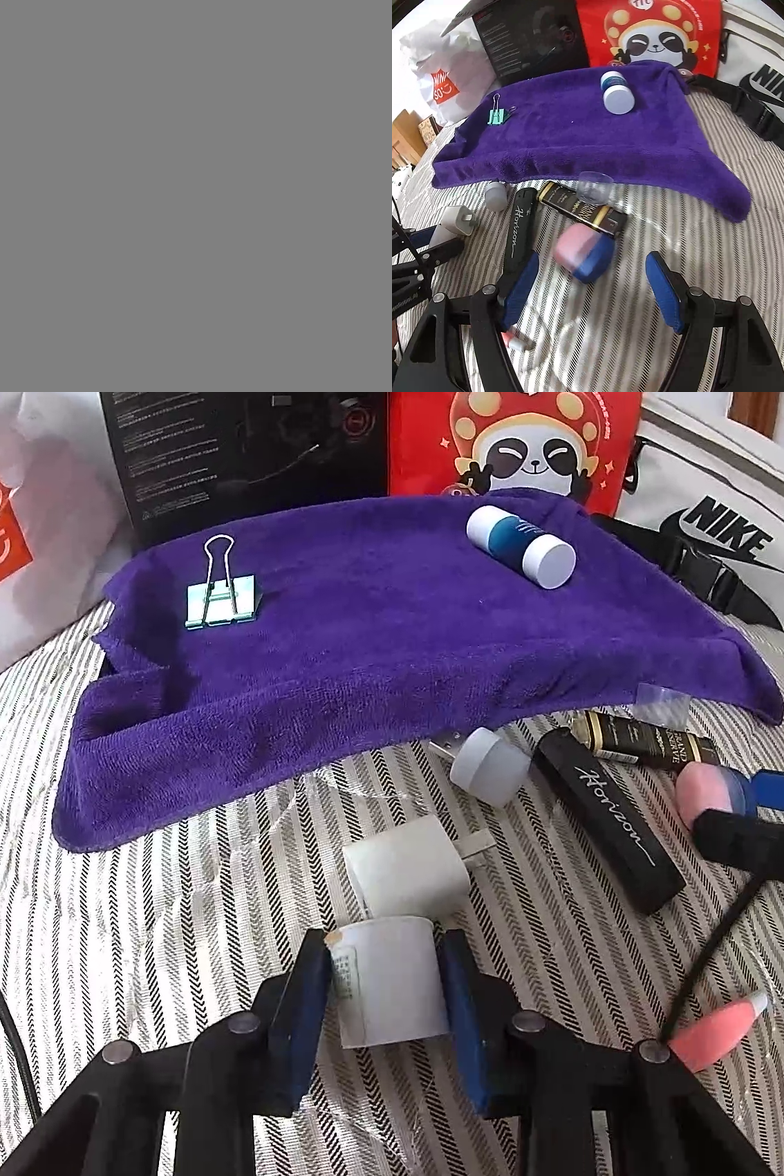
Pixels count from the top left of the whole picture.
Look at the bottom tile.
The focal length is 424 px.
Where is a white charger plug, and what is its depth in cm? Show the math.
Location: (412, 866)
Endpoints: (408, 822), (442, 916)
Size in the image = √((442 − 408)² + (916 − 822)²) = 100 px
Real size ≈ 2.8 cm
Distance from the camera = focal length × real size / size in the image = 424 × 2.8 / 100 = 11.9 cm
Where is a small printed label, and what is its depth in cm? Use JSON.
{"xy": [346, 977], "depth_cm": 9.8}
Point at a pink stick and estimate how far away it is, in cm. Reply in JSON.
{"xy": [716, 1032], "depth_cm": 9.3}
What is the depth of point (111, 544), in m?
0.226
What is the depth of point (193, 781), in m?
0.141
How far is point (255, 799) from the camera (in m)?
0.154
